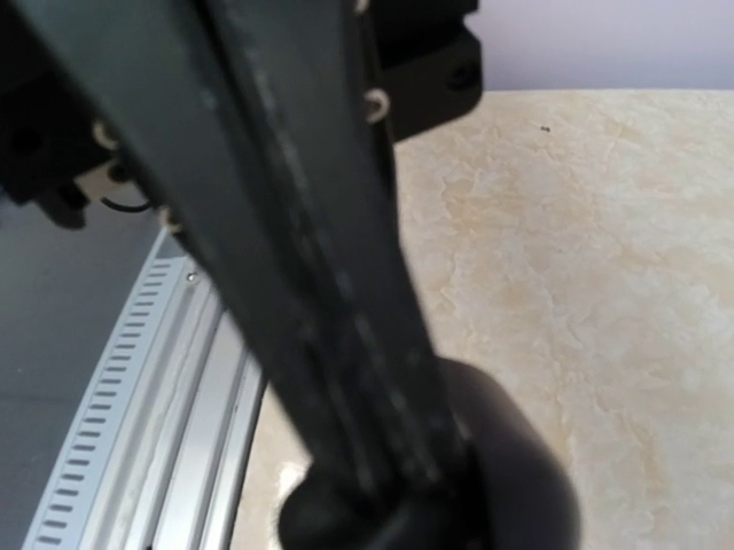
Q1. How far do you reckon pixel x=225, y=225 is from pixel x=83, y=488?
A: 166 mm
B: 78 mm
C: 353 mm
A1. C

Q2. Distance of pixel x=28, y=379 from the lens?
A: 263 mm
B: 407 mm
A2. B

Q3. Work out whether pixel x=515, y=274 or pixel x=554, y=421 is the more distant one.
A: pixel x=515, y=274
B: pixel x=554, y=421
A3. A

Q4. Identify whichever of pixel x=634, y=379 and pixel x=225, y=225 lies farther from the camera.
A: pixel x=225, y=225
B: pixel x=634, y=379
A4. B

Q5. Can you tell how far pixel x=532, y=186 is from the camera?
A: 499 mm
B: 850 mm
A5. A

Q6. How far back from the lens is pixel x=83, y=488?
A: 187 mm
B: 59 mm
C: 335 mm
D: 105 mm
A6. C

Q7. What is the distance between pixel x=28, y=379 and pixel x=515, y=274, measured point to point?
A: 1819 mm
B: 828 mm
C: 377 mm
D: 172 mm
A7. C

